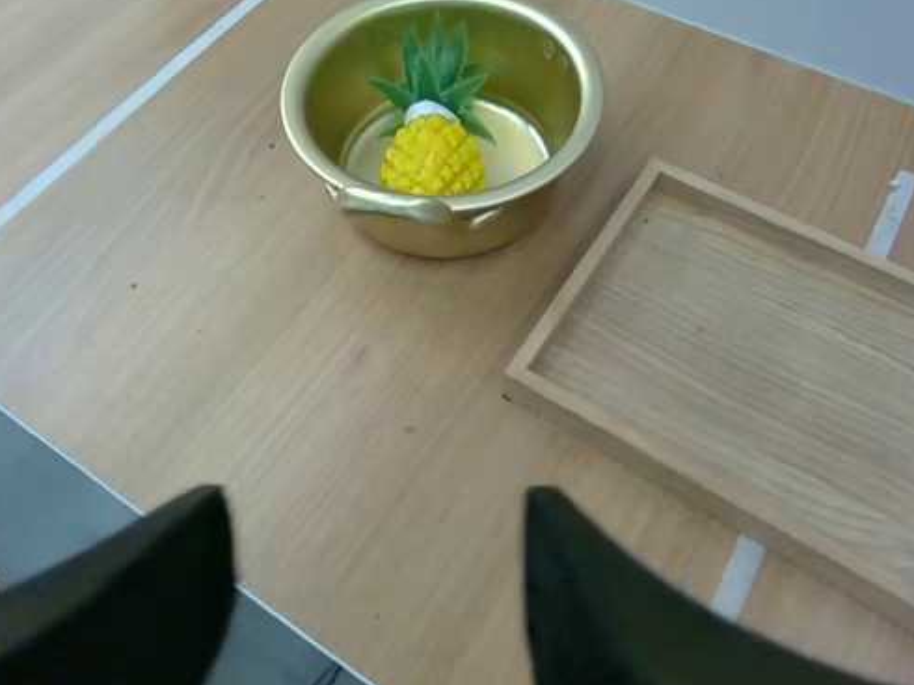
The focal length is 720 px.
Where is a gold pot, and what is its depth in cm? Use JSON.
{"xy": [538, 105], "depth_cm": 42.6}
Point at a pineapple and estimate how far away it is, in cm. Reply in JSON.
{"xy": [436, 157], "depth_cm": 36.0}
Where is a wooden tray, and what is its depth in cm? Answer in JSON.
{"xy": [853, 412], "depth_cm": 33.9}
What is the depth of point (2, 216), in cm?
42.5
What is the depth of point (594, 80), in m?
0.366
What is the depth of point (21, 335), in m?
0.383
